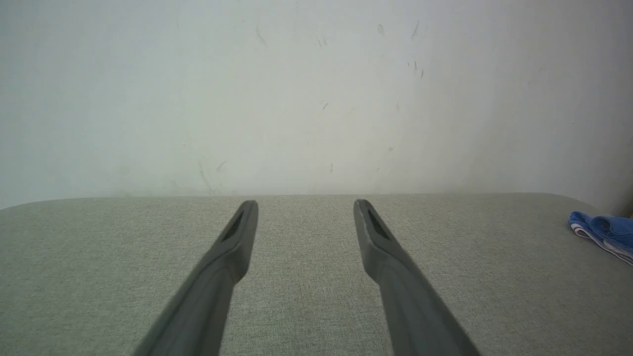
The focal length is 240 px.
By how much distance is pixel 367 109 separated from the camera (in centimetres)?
49.1

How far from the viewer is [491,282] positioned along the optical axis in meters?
0.241

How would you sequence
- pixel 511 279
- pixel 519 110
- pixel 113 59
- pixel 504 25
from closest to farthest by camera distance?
1. pixel 511 279
2. pixel 113 59
3. pixel 504 25
4. pixel 519 110

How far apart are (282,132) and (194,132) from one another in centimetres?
16.6

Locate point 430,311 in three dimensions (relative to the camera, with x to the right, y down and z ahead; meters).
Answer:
(0.028, 0.034, 0.059)

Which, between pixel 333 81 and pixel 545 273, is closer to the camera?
pixel 545 273

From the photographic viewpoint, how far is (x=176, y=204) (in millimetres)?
353

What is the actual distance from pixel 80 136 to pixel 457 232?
2.103 ft

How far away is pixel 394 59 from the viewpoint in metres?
0.454

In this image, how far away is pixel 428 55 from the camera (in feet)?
1.509

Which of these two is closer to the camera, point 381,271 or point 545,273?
point 381,271

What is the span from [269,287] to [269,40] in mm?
377

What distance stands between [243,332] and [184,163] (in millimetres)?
392

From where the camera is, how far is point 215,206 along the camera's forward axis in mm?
355

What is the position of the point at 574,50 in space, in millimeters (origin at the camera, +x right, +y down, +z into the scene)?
(553, -258, 491)

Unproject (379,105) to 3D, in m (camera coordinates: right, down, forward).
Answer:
(0.127, -0.131, 0.490)

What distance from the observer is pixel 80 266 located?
23.1 centimetres

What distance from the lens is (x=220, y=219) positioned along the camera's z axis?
1.060 ft

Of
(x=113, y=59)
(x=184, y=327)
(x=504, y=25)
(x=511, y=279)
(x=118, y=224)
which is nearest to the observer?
(x=184, y=327)

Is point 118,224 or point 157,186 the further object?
point 157,186

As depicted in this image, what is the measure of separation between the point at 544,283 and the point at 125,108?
639 mm

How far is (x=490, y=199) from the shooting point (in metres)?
0.403

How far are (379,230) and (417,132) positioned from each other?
49.4 centimetres
